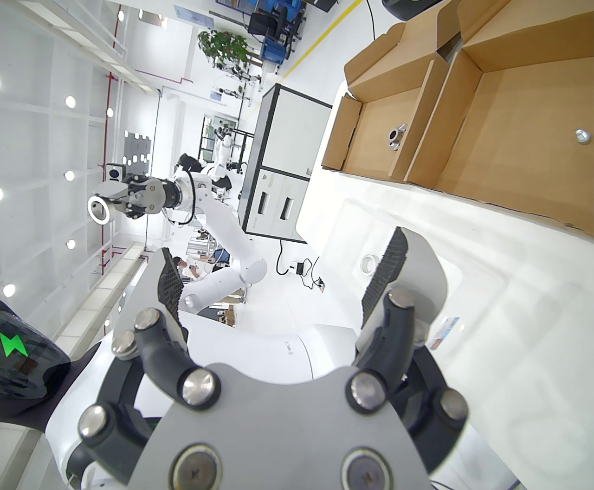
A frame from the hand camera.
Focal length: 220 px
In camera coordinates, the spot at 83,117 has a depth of 4.201 meters.
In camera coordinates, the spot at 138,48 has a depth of 4.849 meters.
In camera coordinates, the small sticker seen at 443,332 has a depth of 0.330 meters.
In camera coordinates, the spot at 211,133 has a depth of 5.641 meters.
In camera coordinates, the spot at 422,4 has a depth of 1.075 meters.
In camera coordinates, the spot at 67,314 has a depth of 4.615 meters.
